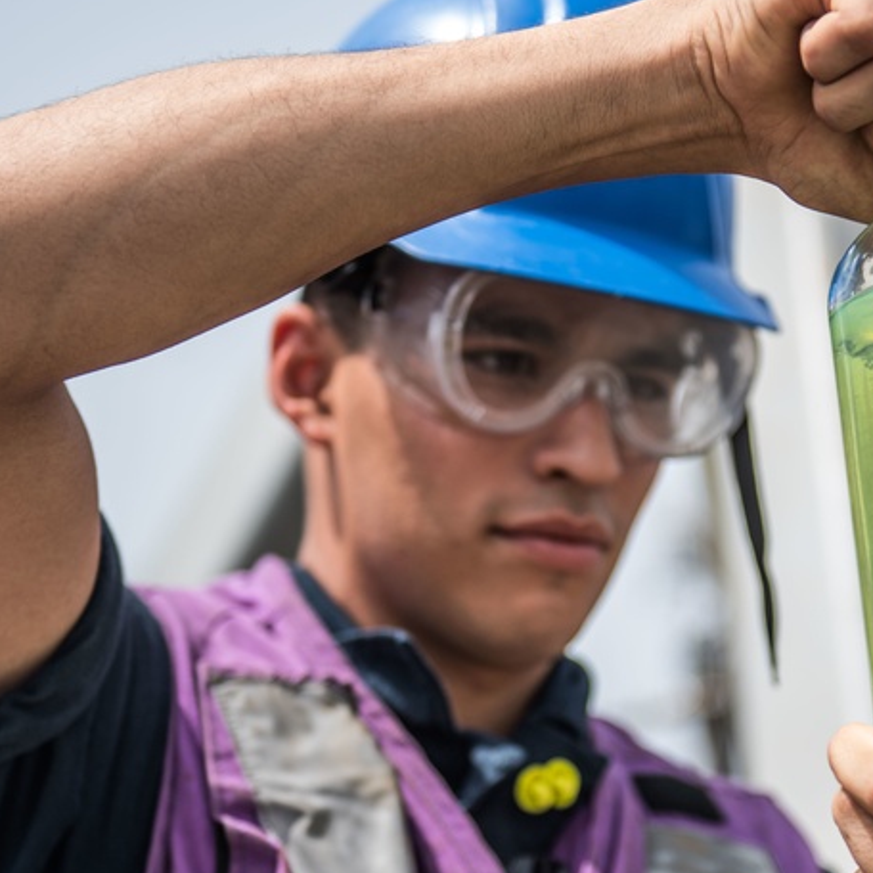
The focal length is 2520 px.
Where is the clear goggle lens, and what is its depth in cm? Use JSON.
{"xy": [577, 358], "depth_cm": 109.1}
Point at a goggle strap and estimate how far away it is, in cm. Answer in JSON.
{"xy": [755, 529], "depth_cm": 104.6}
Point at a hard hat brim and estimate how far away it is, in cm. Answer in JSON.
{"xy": [588, 261], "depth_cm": 108.5}
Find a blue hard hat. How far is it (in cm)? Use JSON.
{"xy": [584, 215], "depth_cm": 111.8}
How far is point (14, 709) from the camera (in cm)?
88.1
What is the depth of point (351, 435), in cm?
110.4
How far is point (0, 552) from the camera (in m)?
0.849
